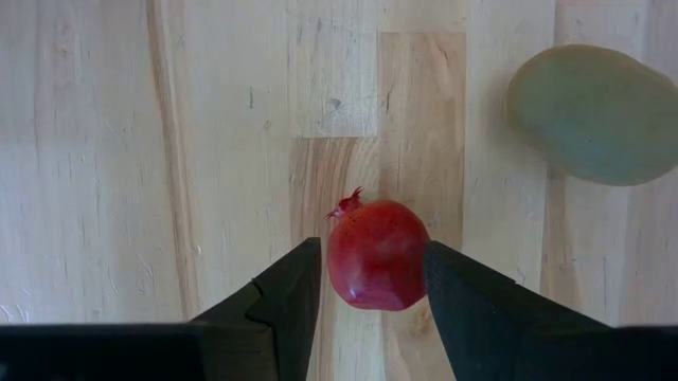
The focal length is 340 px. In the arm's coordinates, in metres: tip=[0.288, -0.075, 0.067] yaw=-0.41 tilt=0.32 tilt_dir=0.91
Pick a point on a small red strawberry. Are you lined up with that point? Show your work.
Small red strawberry: pixel (377, 254)
Spot straight below the gripper: (364, 241)
Error right in the image ≈ 0.004 m
Error up in the image ≈ -0.005 m
Image right, in the arm's axes = (cos(yaw), sin(yaw)) = (cos(-0.41), sin(-0.41)) = (0.917, -0.399)
Image up, in the arm's axes = (-sin(yaw), cos(yaw)) = (0.399, 0.917)
Move = error right × image right + error up × image up = 0.004 × (0.917, -0.399) + (-0.005) × (0.399, 0.917) = (0.002, -0.006) m
New position = tip + move = (0.288, -0.075) + (0.002, -0.006) = (0.290, -0.081) m
Length of the move = √(0.002² + (-0.006)²) = 0.006 m
Lined up (within 0.02 m)? 0.006 < 0.02, so yes
